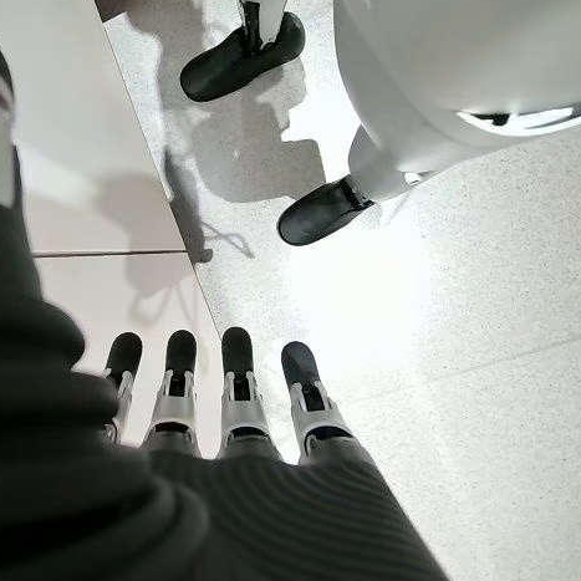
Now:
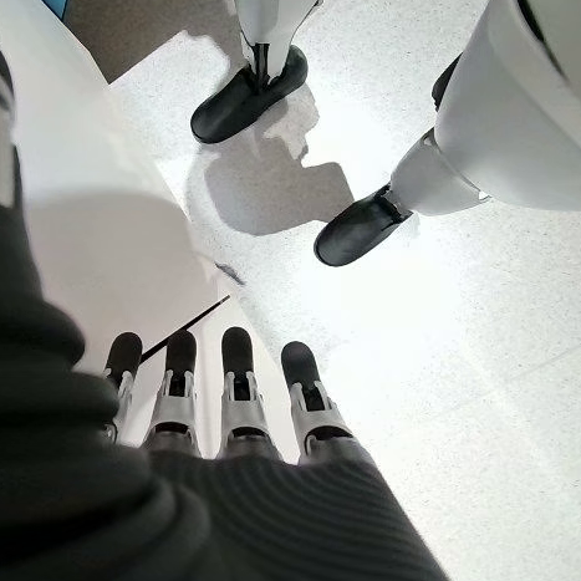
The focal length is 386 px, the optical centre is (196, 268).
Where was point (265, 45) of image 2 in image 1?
[256, 4]
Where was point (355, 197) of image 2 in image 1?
[326, 178]
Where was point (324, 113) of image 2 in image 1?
[311, 91]
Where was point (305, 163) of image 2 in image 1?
[284, 137]
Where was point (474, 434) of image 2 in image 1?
[388, 423]
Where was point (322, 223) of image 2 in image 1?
[290, 200]
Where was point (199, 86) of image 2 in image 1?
[196, 39]
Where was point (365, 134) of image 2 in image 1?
[347, 120]
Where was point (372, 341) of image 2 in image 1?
[313, 321]
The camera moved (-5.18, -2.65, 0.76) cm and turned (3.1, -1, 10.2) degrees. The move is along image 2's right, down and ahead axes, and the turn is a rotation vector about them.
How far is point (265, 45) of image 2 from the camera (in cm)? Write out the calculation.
Same point in image 1: (256, 4)
Lens distortion: too large to triangulate
Depth ~ 46.0 cm
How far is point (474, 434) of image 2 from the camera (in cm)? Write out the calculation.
Same point in image 1: (388, 423)
Lens distortion: too large to triangulate
Depth ~ 51.6 cm
